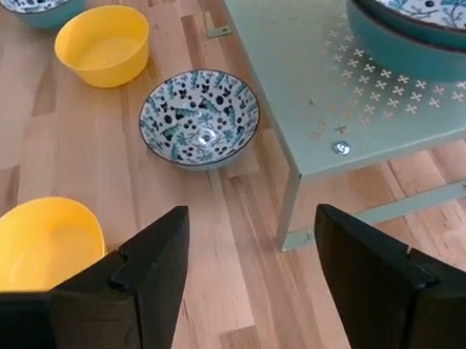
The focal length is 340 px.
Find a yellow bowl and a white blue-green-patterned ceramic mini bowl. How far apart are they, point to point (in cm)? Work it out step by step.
Yellow bowl: pixel (102, 44), depth: about 47.6 cm
White blue-green-patterned ceramic mini bowl: pixel (200, 111), depth: about 39.0 cm
Gap in the image plane: about 17.9 cm
Depth gap = 47.6 - 39.0 = 8.6 cm
Distance = sqrt(gap in the image plane^2 + depth gap^2) = sqrt(17.9^2 + 8.6^2) = 19.9 cm
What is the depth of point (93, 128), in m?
0.412
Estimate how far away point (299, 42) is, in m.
0.246
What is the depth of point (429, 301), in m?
0.055
